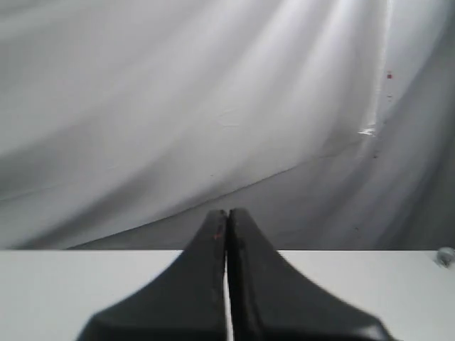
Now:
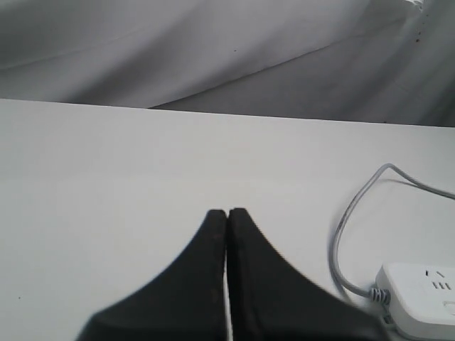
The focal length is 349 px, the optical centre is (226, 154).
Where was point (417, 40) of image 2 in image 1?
[375, 157]
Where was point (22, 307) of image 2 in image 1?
out of view
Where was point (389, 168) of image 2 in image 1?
hidden
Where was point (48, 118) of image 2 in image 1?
[35, 272]
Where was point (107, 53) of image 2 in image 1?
[94, 186]
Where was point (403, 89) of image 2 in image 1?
[367, 197]
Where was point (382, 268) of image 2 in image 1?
out of view
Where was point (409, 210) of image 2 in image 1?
out of view
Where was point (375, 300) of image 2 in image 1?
out of view
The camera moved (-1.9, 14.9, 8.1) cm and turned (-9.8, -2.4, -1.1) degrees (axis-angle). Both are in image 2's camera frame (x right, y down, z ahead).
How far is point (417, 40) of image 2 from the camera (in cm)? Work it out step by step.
In image 1: (375, 157)
Lens distortion: small
Without the rotation = (375, 157) rotated by (9.8, 2.4, 1.1) degrees = (395, 99)
Shift in y = 99 - 40 = 59 px
Pixels from centre = 99 - 154 = -55 px
Depth = (focal length × move down - pixels from centre × move ahead) / shift = (349 × 14.9 - (-55) × 8.1) / 59 = (5200.1 - (-445.5)) / 59 = 5645.6 / 59 = 95.7 cm
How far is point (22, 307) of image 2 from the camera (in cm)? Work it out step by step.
In image 1: out of view, so can't triangulate
Estimated depth ≈ 29.0 cm
